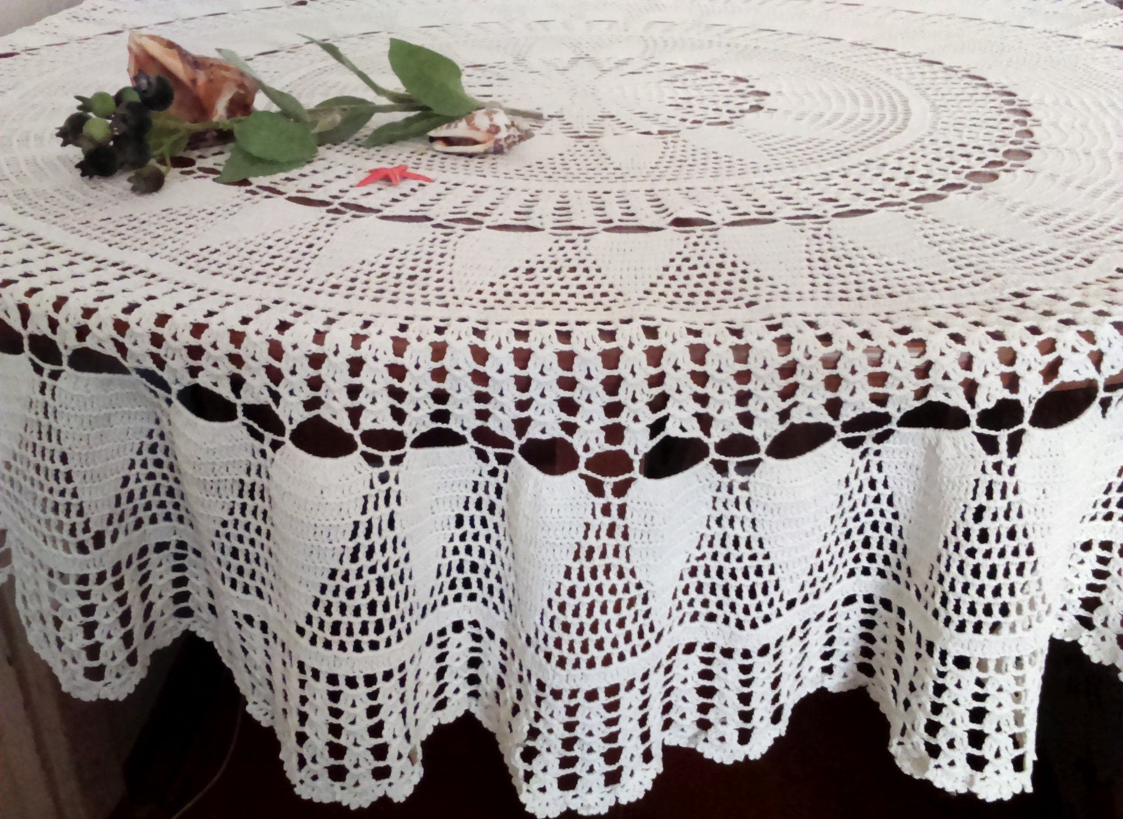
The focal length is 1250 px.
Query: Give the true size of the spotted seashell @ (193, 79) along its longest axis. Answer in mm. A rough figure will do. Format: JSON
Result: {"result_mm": 99}
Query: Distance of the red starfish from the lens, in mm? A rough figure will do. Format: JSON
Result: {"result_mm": 860}
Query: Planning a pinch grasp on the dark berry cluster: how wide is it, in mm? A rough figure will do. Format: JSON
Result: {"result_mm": 69}
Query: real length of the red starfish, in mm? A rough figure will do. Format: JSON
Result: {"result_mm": 53}
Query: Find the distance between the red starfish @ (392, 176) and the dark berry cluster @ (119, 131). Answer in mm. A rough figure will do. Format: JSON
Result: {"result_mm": 180}
